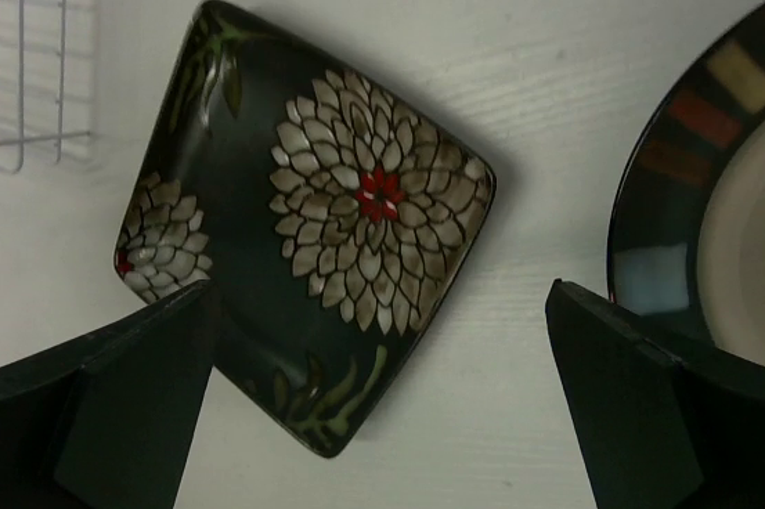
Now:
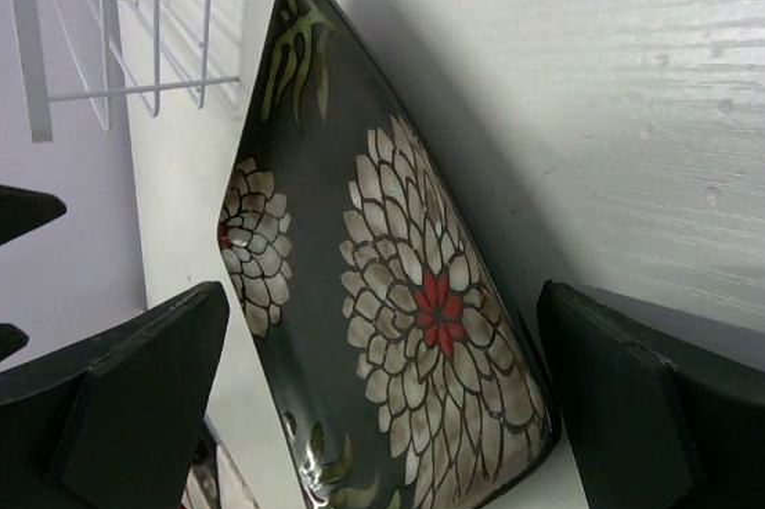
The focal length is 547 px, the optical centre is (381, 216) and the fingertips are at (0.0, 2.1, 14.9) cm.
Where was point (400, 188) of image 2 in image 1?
[326, 129]
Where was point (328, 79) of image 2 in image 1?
[240, 80]
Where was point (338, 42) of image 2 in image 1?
[250, 48]
